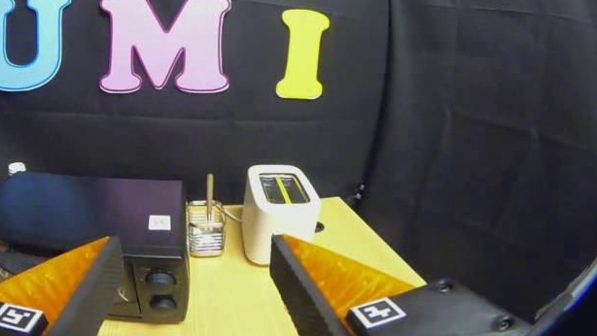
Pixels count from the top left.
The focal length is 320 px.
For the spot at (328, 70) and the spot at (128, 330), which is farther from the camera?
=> The spot at (328, 70), I'd say.
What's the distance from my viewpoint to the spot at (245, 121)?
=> Around 93.2 centimetres.
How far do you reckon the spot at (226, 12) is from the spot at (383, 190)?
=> The distance is about 94.4 centimetres.
